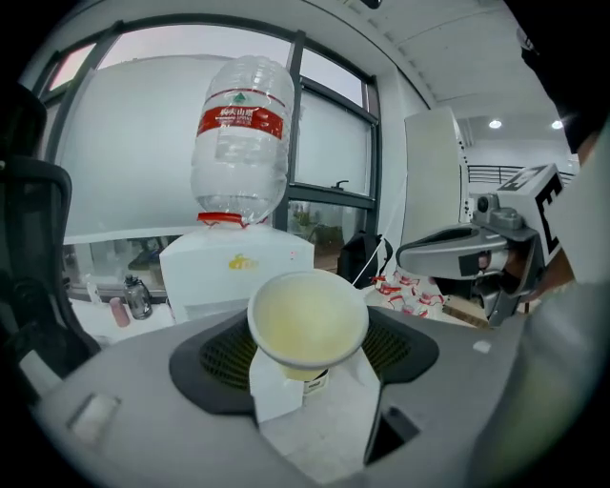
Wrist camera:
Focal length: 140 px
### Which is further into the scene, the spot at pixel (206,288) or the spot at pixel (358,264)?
The spot at pixel (358,264)

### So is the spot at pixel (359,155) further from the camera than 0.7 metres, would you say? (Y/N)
Y

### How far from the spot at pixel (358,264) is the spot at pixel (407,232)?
0.506 metres

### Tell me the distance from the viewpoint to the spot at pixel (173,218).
0.604 metres

